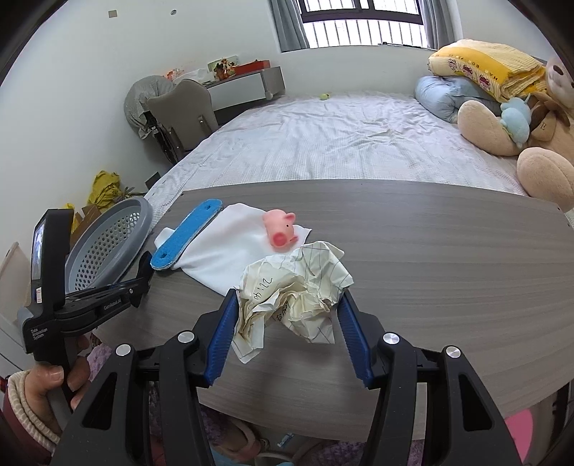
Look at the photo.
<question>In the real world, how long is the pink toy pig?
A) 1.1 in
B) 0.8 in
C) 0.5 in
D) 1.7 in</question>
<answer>D</answer>
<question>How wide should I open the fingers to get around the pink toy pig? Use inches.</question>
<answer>1.1 in</answer>
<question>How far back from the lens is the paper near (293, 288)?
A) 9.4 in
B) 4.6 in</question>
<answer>B</answer>
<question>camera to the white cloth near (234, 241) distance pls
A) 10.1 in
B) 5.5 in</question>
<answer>A</answer>
